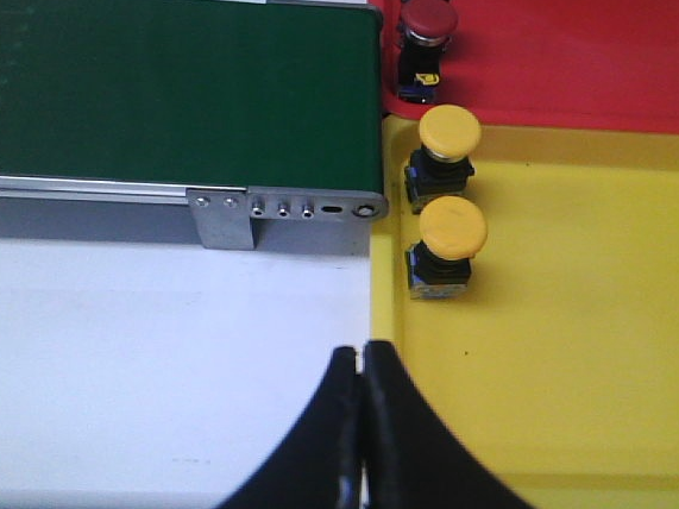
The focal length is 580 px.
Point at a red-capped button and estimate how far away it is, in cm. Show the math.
Pixel: (429, 17)
Edge pixels: (401, 17), (457, 17)
Apparent span = 457 - 401 = 56 px
Actual span: about 3.8 cm
Distance = focal length * actual span / apparent span = 580 * 3.8 / 56 = 39.4 cm
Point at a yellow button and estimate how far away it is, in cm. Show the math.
Pixel: (453, 225)
Edge pixels: (420, 228), (486, 228)
Apparent span = 486 - 420 = 66 px
Actual span: about 3.6 cm
Distance = focal length * actual span / apparent span = 580 * 3.6 / 66 = 31.6 cm
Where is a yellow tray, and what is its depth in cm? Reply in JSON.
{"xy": [583, 368], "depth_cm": 35.8}
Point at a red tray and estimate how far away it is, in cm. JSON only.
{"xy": [617, 44], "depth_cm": 50.4}
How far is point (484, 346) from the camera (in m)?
0.361
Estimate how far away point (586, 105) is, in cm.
46.8
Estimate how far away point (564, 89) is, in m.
0.474
